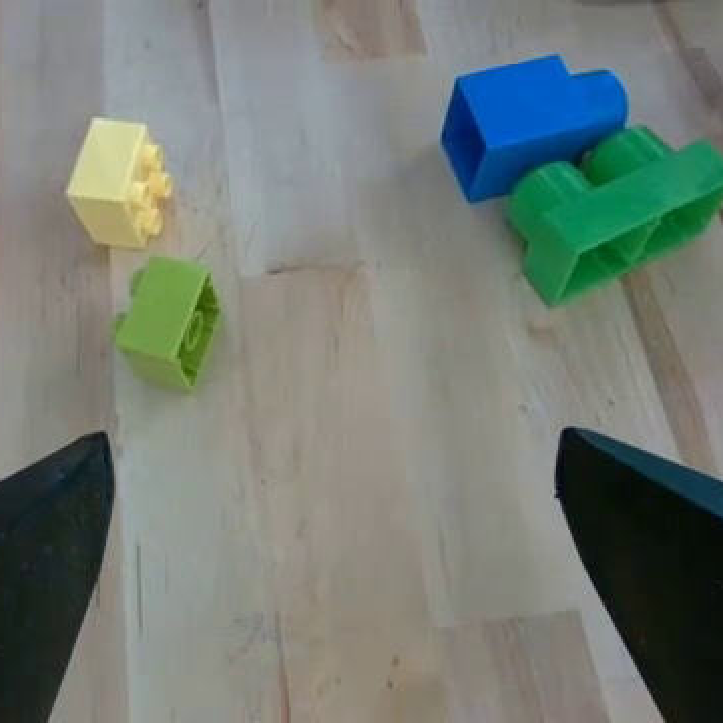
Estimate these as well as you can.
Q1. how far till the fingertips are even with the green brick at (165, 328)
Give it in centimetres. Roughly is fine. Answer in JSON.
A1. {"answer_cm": 9}

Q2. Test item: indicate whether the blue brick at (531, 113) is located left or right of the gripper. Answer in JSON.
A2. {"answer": "right"}

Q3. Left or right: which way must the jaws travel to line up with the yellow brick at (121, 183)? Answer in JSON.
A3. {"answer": "left"}

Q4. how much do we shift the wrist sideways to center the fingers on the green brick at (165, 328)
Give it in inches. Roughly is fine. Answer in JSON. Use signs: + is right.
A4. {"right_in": -2}

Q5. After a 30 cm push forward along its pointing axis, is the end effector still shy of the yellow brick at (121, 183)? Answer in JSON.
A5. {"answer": false}

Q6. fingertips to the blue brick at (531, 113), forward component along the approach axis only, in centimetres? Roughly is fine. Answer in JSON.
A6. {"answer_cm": 14}

